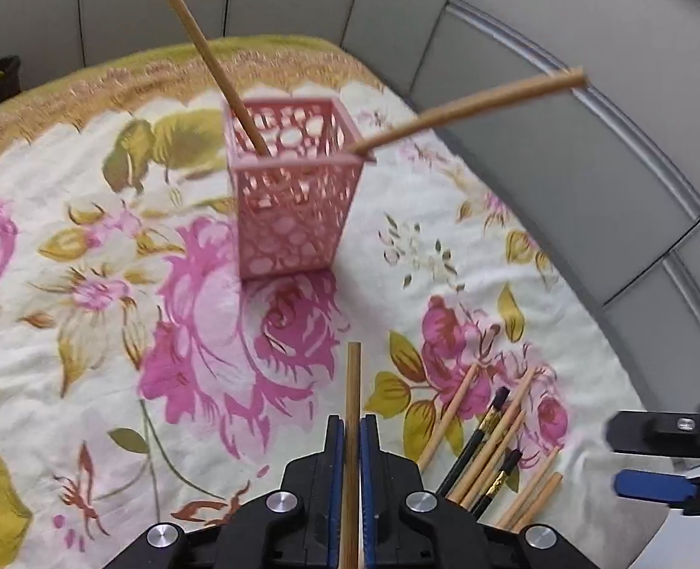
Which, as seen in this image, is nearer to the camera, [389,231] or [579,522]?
[579,522]

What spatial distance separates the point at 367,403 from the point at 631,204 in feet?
2.121

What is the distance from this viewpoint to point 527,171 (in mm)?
747

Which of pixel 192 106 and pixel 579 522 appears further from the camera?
pixel 192 106

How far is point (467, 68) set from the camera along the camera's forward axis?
0.772 m

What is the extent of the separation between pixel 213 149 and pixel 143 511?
299 mm

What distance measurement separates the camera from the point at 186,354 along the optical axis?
216 mm

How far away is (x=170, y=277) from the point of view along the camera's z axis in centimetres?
24.4

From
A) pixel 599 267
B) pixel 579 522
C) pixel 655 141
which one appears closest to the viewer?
pixel 579 522

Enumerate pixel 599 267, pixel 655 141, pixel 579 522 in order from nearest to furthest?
pixel 579 522 → pixel 655 141 → pixel 599 267

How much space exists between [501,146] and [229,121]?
74.7 cm

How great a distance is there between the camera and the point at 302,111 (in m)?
0.242

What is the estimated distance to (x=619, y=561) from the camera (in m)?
0.179

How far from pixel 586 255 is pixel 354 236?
24.06 inches

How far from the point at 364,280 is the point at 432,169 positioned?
174mm

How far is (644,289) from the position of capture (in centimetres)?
57.2

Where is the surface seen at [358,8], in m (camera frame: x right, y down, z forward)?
(0.022, -0.888, 0.989)

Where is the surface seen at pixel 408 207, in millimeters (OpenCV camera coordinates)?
(52, -70, 336)

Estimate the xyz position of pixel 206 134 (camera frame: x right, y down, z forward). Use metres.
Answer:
(-0.139, -0.150, 0.337)

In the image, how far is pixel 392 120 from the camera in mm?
422

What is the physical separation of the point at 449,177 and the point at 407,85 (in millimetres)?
737

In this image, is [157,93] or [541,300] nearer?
[541,300]

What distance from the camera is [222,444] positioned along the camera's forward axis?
7.49 inches
